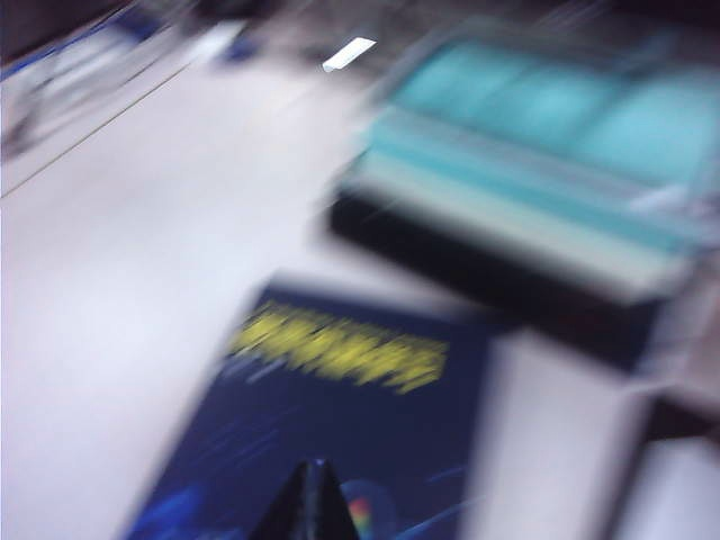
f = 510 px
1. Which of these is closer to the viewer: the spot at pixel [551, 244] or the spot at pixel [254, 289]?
The spot at pixel [551, 244].
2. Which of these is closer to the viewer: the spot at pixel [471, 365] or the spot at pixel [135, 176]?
The spot at pixel [471, 365].
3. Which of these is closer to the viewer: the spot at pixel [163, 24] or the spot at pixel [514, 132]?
The spot at pixel [514, 132].
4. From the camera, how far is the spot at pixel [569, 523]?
Approximately 31.1 cm.
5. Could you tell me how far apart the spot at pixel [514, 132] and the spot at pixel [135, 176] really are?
Approximately 37.7 cm.
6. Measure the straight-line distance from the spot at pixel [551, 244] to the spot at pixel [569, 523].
Approximately 18.0 cm.
